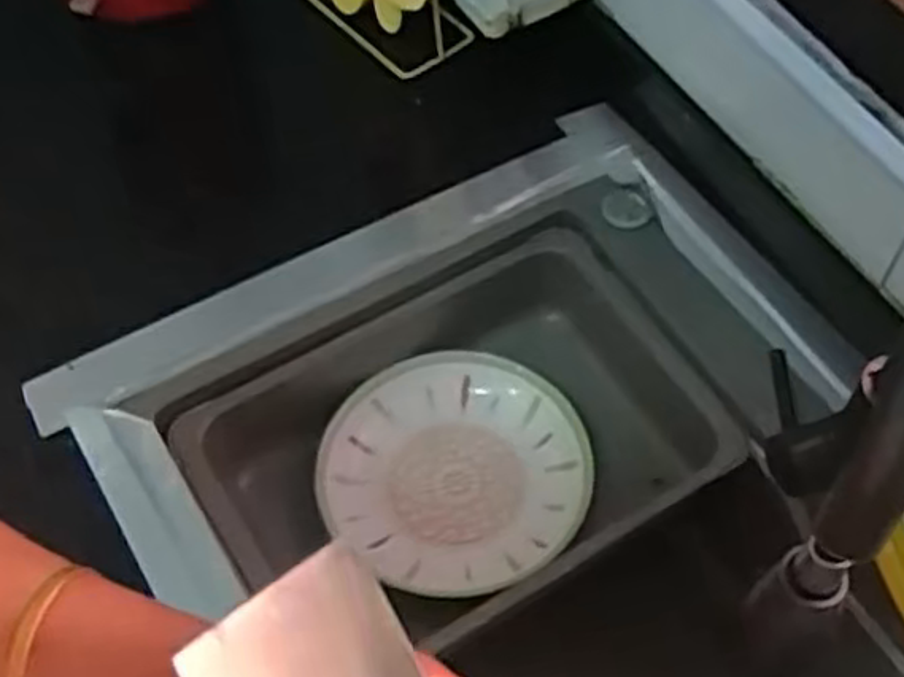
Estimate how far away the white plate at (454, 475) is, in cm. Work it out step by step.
Edge pixels: (313, 475), (595, 475)
Physical size: about 21.9 cm
Size in the image = 595 - 313 = 282 px
Focal length: about 1000 px
Distance from the camera = focal length * physical size / size in the image = 1000 * 21.9 / 282 = 77.7 cm
